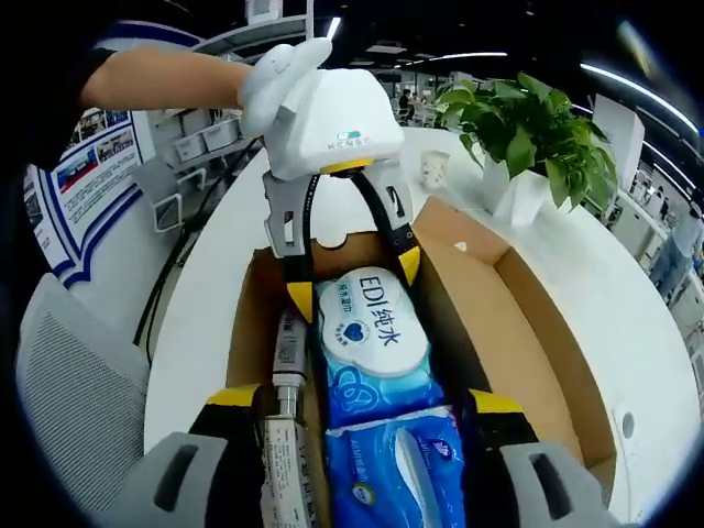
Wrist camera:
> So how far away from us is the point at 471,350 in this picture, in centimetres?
About 13 centimetres.
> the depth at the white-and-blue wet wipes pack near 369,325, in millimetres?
About 169 millimetres.
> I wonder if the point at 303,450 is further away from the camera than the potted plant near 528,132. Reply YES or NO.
NO.
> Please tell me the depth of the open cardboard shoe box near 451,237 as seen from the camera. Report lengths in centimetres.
About 24 centimetres.
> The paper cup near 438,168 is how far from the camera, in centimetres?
About 46 centimetres.
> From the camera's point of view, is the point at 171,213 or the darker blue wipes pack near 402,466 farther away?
The point at 171,213.
